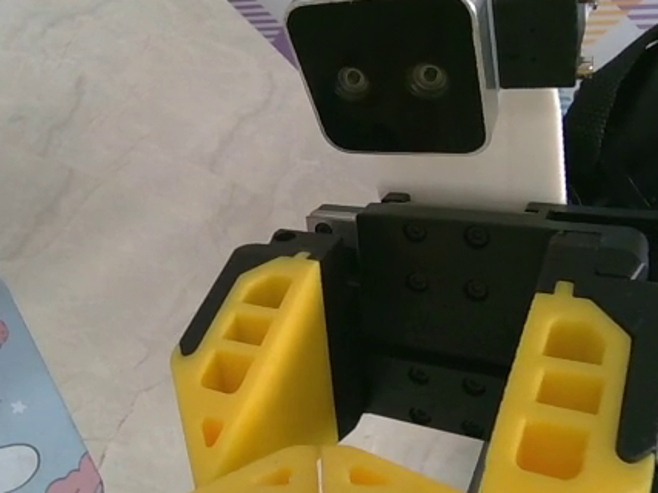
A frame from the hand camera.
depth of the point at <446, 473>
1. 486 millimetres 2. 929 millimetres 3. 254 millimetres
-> 1
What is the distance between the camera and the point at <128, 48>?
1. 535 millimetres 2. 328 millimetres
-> 1
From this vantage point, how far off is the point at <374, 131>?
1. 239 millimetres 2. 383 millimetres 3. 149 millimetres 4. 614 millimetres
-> 3
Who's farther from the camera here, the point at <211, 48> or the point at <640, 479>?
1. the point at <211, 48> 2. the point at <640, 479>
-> 1
